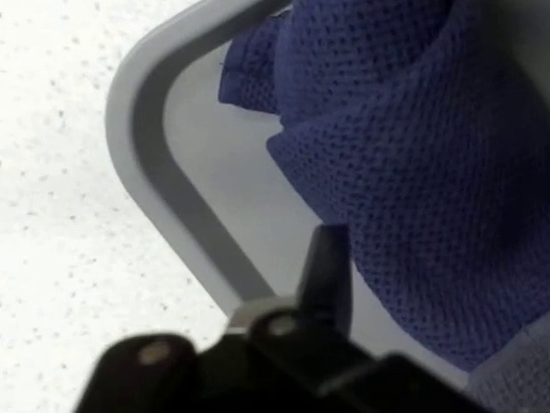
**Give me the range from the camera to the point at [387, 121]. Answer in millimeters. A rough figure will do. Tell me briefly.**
Close to 241 mm.

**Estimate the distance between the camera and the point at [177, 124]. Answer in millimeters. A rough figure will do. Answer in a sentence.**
It's 336 mm away.

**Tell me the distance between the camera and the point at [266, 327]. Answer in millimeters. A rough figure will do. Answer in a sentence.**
I'd say 117 mm.

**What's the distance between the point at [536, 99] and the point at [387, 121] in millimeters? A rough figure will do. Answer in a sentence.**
It's about 89 mm.

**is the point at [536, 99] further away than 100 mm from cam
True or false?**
True

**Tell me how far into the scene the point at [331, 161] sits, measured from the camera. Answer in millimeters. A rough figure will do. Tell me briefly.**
Close to 255 mm.

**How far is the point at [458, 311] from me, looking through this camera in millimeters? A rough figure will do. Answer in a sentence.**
That's 277 mm.

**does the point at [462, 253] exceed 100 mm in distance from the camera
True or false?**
True

